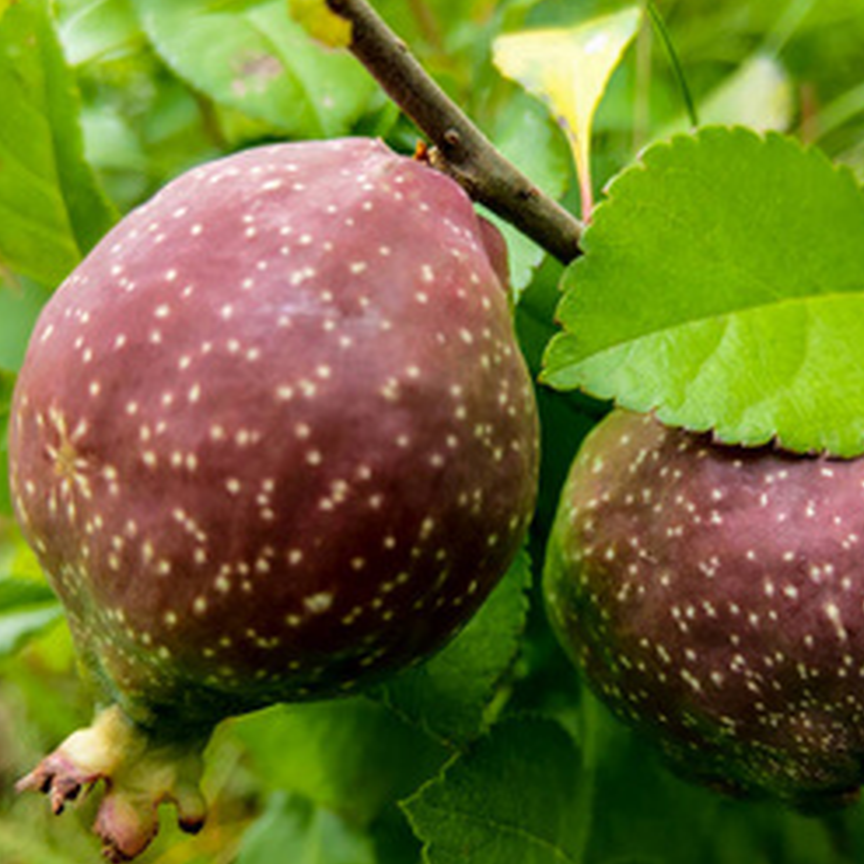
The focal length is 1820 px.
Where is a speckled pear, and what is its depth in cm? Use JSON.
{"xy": [264, 449], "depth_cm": 14.4}
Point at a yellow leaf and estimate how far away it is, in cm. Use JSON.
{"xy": [568, 75], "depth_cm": 20.3}
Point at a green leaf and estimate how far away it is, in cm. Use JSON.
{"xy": [760, 306], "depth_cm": 17.4}
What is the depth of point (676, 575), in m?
0.17
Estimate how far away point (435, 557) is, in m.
0.15
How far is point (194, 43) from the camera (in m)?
0.21
